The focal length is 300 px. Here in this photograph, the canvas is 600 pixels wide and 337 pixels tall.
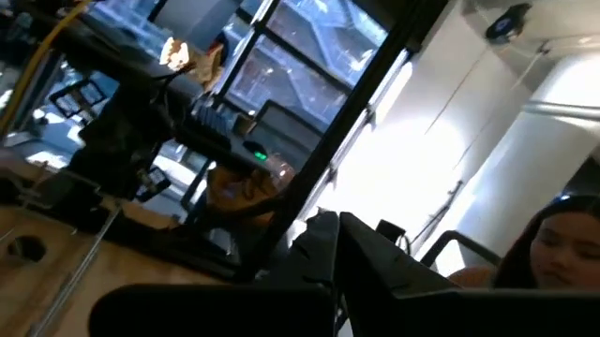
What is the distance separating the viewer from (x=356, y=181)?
9.621 feet

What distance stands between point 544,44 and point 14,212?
376.8 cm

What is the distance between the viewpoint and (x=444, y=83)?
2826 millimetres

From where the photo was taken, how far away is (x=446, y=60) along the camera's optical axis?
277.3 cm

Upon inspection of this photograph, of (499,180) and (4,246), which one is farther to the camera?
(499,180)

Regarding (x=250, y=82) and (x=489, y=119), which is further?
(x=489, y=119)

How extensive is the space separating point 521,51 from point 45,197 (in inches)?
142.38

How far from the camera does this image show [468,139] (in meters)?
2.989

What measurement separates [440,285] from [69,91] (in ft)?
1.563

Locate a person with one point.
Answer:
(549, 248)

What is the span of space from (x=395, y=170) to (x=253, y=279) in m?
2.480

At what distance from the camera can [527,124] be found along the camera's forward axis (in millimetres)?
2903

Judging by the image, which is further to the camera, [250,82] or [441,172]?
[441,172]

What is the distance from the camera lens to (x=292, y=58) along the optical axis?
2389mm

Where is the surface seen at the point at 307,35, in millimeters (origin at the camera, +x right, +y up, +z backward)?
(35, 1087, -2417)

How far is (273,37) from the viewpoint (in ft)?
7.664

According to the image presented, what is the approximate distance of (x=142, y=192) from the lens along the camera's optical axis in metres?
0.466

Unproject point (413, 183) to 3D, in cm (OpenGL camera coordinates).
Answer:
(110.5, -11.9, -301.3)
